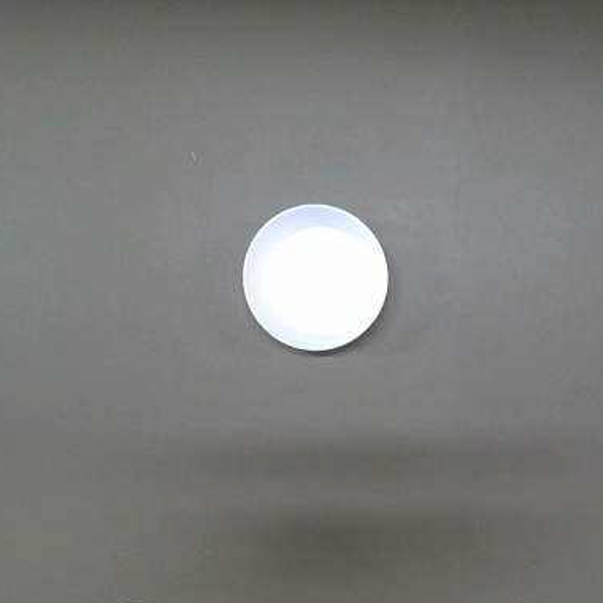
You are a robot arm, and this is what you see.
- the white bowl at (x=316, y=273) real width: 12.5cm
